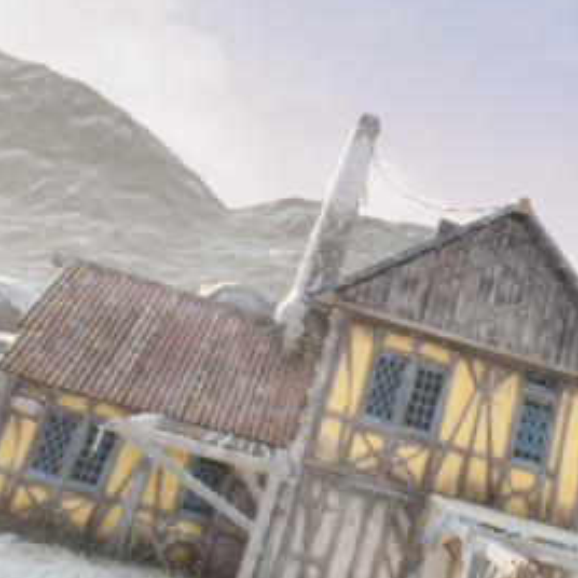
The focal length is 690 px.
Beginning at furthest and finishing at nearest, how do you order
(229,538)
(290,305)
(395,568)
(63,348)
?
1. (290,305)
2. (63,348)
3. (229,538)
4. (395,568)

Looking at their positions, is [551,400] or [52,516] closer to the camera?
[551,400]

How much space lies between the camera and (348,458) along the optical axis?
44.2ft

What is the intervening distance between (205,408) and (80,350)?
3.24 m

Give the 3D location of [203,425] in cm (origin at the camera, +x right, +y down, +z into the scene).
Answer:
(-167, 292, 1622)

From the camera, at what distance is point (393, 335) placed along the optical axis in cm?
1377

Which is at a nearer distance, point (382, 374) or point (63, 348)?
point (382, 374)

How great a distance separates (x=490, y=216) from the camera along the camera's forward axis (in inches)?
517

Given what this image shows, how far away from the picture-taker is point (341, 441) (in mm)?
13507

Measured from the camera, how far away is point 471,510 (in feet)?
38.7

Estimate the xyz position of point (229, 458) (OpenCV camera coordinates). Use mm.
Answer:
(-922, 3028, 13529)

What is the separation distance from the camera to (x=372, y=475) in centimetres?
1343

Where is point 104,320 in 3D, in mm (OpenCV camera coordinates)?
(-4241, 655, 17992)

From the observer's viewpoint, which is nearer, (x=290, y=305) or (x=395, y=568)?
(x=395, y=568)

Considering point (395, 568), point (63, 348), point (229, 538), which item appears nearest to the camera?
point (395, 568)

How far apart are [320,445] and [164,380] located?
503 cm

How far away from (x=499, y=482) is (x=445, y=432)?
1.38 m

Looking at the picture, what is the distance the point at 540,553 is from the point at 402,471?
3.60 meters

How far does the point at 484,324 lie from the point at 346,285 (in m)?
2.89

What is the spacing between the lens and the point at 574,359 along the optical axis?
1337 centimetres

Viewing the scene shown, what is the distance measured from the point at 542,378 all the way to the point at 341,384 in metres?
4.05

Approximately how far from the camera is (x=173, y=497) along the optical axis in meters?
16.5

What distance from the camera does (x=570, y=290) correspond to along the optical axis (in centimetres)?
1326
